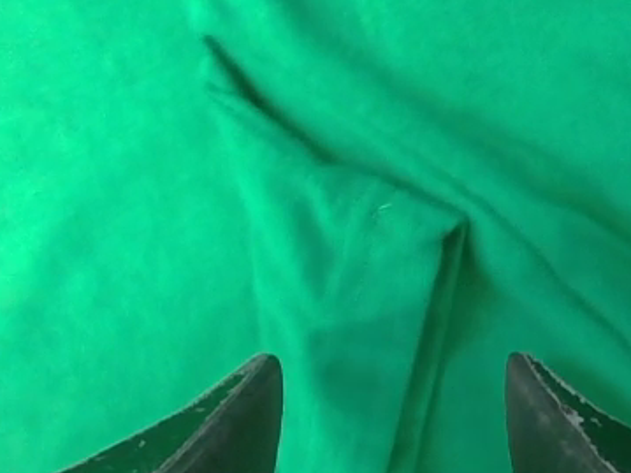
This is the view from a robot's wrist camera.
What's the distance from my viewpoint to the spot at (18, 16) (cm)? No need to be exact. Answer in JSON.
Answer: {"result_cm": 19}
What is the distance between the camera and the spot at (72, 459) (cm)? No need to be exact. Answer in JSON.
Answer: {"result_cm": 21}
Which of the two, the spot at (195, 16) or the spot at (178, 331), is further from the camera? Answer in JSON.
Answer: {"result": "spot at (178, 331)"}
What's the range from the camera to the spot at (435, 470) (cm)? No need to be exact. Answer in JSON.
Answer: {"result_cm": 17}
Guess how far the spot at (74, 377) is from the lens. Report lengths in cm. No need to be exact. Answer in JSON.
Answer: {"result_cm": 21}
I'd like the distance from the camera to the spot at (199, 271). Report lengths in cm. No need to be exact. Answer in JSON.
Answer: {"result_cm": 19}
